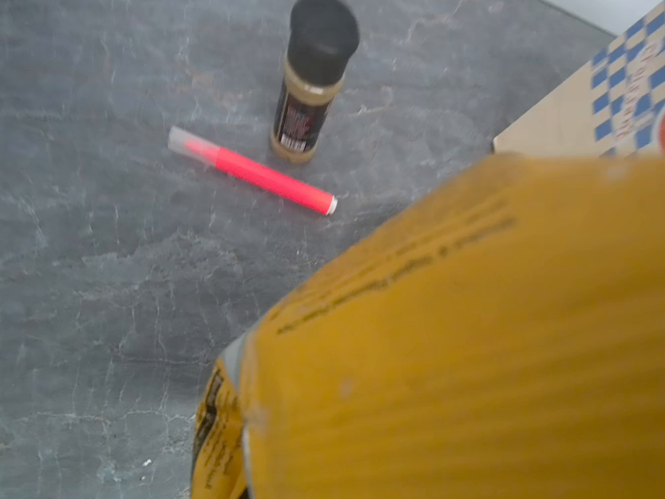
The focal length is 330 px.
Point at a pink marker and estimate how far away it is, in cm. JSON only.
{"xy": [184, 144], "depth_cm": 24.5}
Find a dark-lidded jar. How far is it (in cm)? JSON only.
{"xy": [323, 26], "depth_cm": 18.6}
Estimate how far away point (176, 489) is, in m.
0.200
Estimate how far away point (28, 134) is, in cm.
22.2
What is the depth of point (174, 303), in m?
0.225
